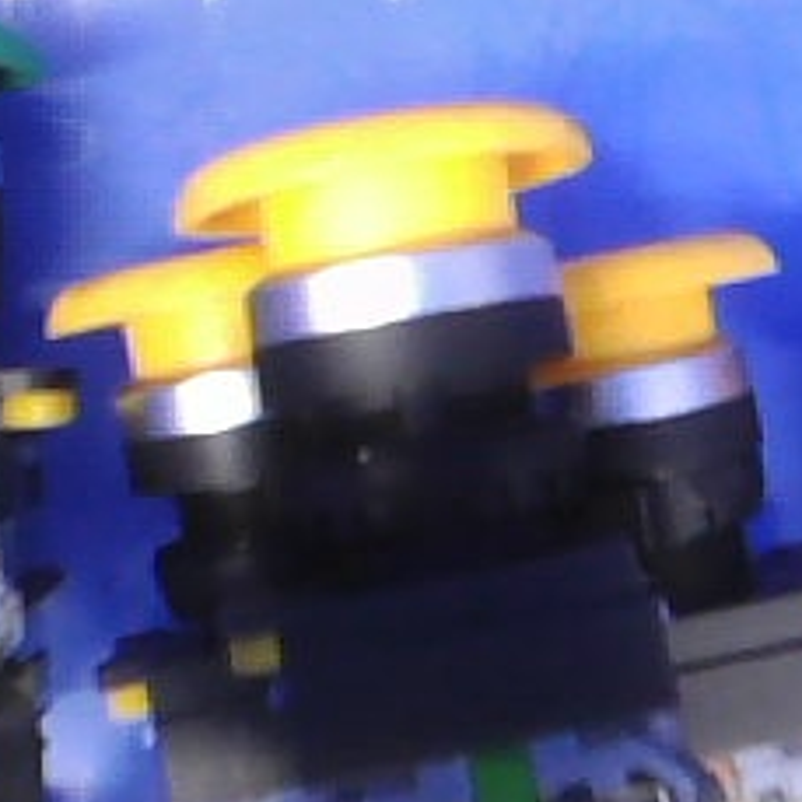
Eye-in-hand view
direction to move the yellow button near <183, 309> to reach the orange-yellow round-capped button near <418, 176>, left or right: right
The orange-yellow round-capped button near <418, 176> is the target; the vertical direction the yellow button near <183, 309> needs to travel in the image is up.
